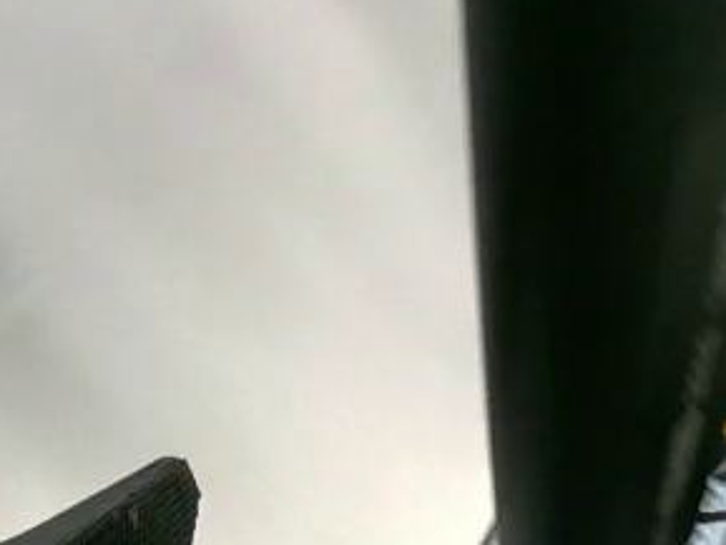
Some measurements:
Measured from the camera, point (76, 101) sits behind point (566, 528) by 28 cm.
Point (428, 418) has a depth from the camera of 41 cm.
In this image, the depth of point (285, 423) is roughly 37 cm.
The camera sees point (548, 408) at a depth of 7 cm.
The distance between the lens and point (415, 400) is 41 cm.
